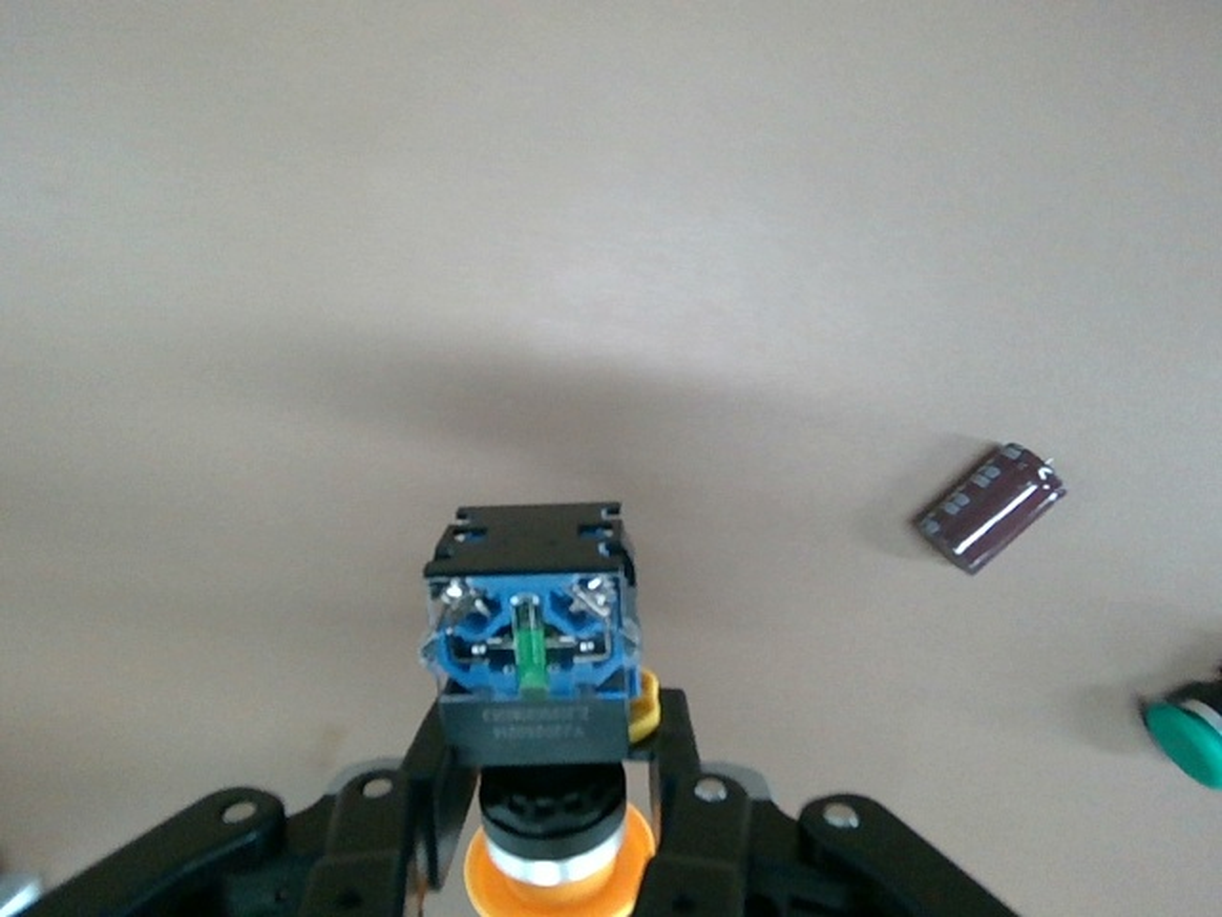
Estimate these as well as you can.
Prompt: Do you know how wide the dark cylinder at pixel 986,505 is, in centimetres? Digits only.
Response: 3

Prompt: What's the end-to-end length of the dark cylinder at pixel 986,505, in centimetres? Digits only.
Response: 5

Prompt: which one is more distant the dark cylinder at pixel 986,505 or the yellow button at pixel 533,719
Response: dark cylinder

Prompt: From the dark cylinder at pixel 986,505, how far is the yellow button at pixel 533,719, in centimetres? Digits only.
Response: 24

